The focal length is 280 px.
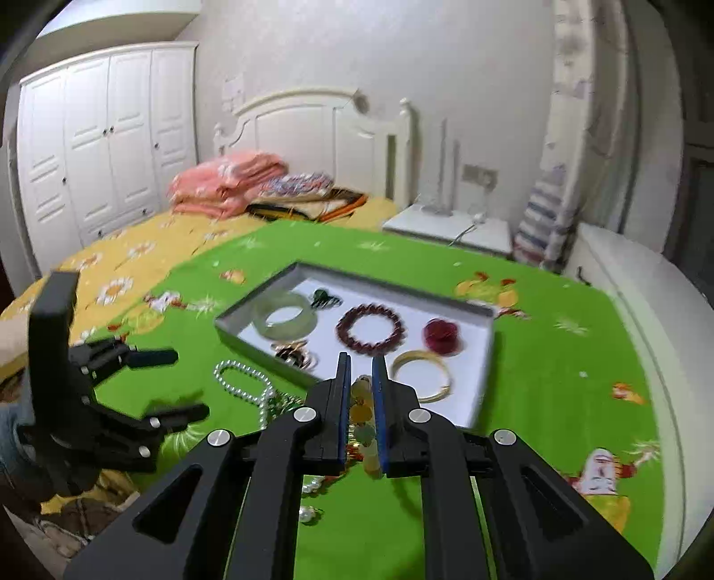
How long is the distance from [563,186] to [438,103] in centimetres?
73.1

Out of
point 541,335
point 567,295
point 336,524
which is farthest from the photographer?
point 567,295

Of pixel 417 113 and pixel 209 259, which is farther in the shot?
pixel 417 113

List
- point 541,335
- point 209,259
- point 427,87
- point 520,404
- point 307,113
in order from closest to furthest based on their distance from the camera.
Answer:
point 520,404
point 541,335
point 209,259
point 427,87
point 307,113

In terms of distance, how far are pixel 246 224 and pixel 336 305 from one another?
1029 millimetres

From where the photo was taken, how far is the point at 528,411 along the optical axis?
219 mm

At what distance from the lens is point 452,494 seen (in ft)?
0.146

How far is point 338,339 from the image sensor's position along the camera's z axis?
1.018 feet

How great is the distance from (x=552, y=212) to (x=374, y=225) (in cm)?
73.5

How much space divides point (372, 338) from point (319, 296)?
0.335ft

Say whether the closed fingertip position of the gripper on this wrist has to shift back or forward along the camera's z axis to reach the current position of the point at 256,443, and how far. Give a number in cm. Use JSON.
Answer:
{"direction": "back", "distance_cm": 6.3}

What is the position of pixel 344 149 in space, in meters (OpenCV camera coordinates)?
(-0.082, -0.812, 1.387)

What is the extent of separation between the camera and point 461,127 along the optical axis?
1.090 m

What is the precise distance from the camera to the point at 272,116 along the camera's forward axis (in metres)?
1.449

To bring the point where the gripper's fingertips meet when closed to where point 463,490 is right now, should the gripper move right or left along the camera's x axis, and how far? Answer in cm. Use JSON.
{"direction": "right", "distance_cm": 2.1}

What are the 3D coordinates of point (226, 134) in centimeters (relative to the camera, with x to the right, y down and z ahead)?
(-106.1, -128.3, 174.8)

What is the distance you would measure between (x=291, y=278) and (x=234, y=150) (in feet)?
6.208

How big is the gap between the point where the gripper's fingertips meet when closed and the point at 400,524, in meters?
0.134

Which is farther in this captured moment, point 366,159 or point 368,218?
point 366,159

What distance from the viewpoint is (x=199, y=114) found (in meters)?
1.760

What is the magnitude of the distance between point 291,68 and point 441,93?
97.3 cm

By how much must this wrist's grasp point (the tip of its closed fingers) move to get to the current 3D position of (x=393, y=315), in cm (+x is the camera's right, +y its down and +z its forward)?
(4.1, -1.2, 20.5)

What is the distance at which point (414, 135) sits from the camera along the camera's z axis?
1219 mm

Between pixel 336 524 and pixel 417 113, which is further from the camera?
pixel 417 113

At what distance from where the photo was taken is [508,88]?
0.869m

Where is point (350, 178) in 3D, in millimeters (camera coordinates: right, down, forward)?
(-48, -661, 1467)

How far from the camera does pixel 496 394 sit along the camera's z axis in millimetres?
242
